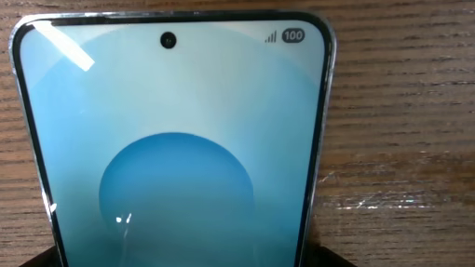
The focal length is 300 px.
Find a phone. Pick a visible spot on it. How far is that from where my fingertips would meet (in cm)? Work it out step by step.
Where the fingertips would meet: pixel (191, 262), depth ~ 9.5 cm
Phone: pixel (173, 98), depth ~ 6.8 cm
Ahead = object depth - fingertip depth = 6.8 - 9.5 = -2.7 cm
Right of the fingertips ~ -0.4 cm
Down from the fingertips ~ -4.7 cm
Straight-line distance = sqrt(ahead**2 + right**2 + down**2) = sqrt((-2.7)**2 + (-0.4)**2 + (-4.7)**2) = 5.4 cm
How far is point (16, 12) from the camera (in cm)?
7.0
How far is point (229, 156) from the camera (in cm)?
7.4
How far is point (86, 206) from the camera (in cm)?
7.9
